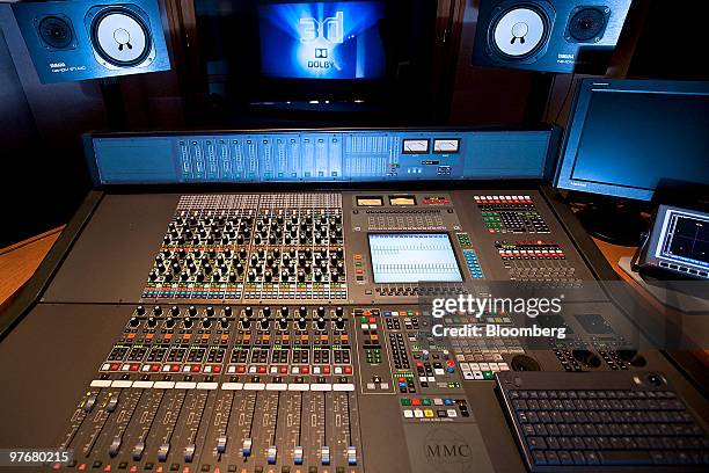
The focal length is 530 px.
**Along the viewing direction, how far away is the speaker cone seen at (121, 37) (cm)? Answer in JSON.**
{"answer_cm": 134.3}

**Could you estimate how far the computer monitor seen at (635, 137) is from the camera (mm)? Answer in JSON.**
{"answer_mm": 1370}

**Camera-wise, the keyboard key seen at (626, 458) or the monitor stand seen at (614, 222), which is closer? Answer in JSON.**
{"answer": "keyboard key"}

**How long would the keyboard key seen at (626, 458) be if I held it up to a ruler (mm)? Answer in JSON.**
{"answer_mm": 85}

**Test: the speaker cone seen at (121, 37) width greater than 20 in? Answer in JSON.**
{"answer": false}

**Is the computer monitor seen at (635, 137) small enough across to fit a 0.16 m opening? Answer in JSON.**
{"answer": false}

